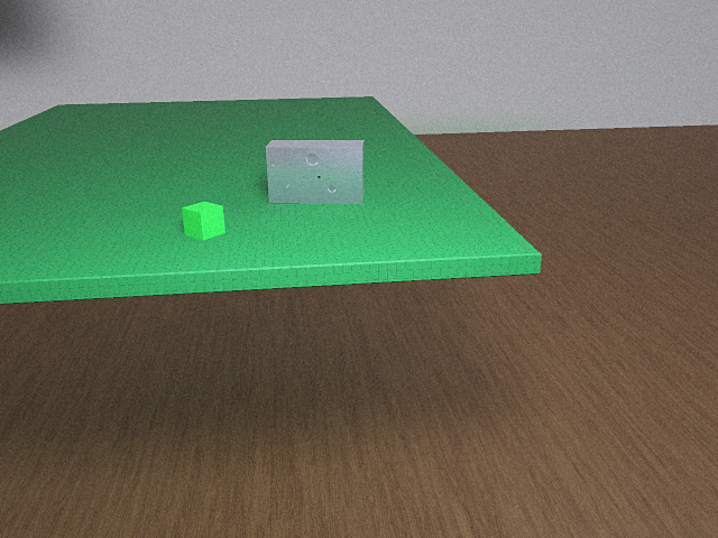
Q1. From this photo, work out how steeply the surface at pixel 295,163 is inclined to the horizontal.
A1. 90°

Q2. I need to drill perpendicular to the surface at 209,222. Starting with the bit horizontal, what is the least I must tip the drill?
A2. 0°

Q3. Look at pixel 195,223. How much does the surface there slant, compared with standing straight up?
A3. 0°

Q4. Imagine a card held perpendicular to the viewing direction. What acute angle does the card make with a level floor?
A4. 68°

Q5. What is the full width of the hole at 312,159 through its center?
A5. 2.0 cm

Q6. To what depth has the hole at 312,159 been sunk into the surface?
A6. 0.7 cm

